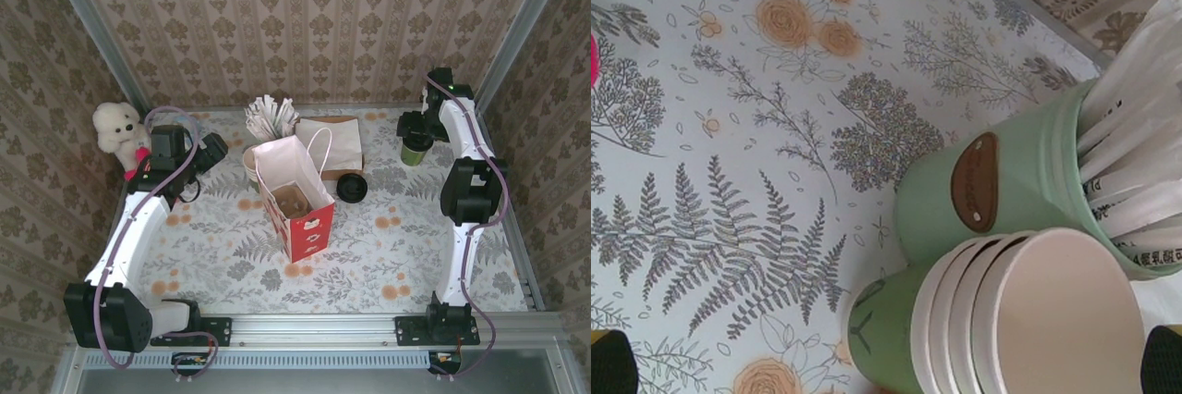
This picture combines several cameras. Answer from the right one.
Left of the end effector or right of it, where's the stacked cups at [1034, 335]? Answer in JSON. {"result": "right"}
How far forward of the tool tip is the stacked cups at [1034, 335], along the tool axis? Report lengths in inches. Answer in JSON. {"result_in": 4.1}
